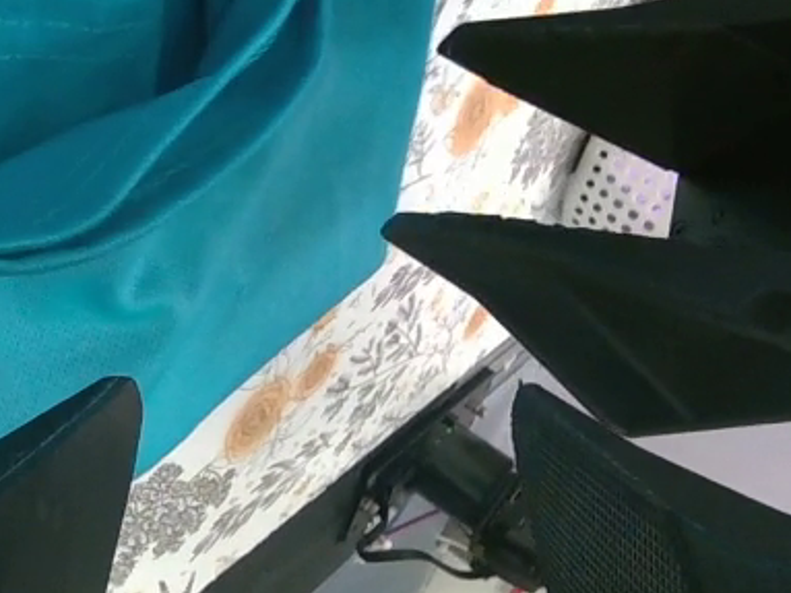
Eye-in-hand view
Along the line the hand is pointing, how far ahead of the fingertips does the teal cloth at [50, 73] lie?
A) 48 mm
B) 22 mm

A

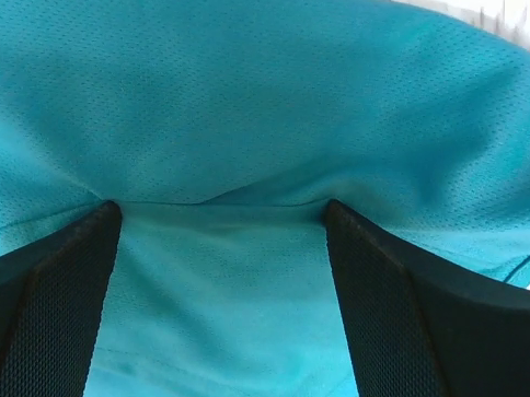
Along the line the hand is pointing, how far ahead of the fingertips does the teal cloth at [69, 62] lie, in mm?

21 mm

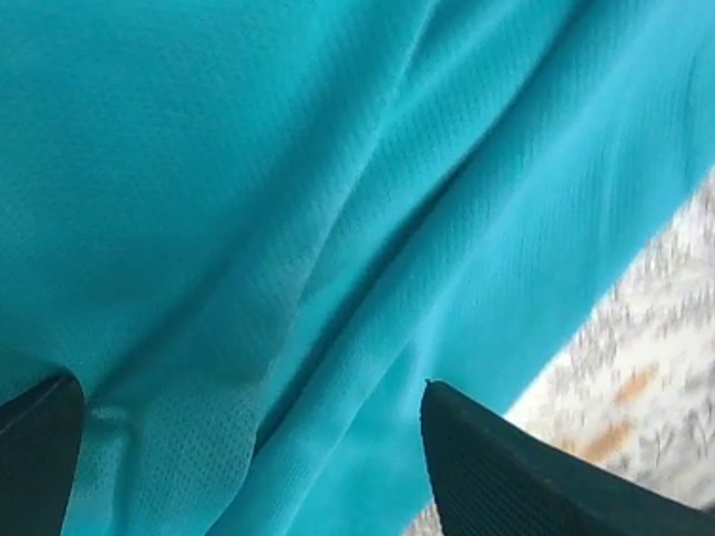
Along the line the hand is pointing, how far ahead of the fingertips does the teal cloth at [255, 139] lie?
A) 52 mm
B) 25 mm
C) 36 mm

B

